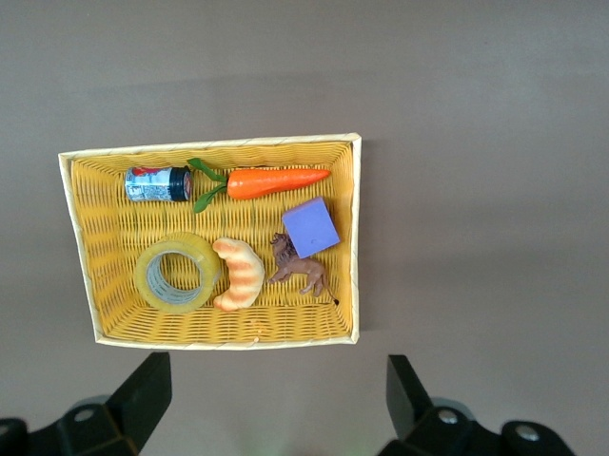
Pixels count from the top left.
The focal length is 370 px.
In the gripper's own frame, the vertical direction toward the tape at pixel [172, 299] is down.
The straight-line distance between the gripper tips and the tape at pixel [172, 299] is 0.424 metres.
